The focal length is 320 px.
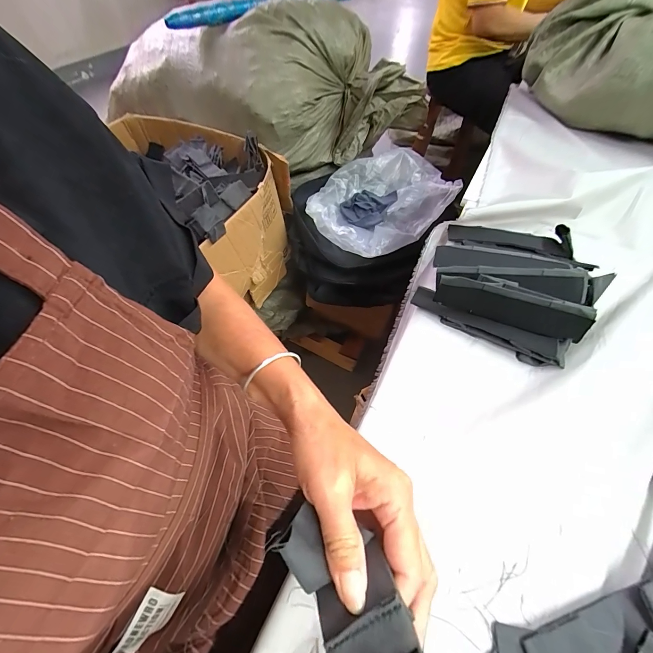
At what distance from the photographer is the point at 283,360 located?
25.8 cm

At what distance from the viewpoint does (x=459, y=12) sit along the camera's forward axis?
103.8 cm

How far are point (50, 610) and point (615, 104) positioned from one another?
113.7 centimetres

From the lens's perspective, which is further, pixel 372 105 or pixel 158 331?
pixel 372 105

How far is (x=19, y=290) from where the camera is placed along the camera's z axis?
138mm

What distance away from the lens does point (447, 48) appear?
114.8 cm

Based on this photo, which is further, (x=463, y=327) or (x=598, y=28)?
(x=598, y=28)

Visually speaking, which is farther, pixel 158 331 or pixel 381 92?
pixel 381 92

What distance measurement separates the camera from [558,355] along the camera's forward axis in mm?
386

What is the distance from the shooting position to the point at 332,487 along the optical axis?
0.18 m

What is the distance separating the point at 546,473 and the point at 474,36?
1349mm

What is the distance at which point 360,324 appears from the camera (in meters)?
1.12

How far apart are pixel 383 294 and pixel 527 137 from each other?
1.607ft

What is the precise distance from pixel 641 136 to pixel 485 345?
738 mm

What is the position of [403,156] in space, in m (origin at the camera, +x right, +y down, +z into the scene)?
(0.237, -0.526, 0.985)

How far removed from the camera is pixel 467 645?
0.25 m

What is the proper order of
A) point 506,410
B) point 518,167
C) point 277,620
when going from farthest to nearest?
point 518,167 → point 506,410 → point 277,620

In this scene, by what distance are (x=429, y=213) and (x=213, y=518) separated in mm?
866

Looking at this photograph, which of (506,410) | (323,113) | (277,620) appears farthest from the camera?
(323,113)

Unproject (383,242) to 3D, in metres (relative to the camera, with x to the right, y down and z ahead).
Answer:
(0.152, -0.224, 0.853)

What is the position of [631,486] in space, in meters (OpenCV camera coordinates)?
(0.301, 0.159, 0.315)

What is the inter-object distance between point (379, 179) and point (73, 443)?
1036 mm

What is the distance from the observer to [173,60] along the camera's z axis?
926 millimetres
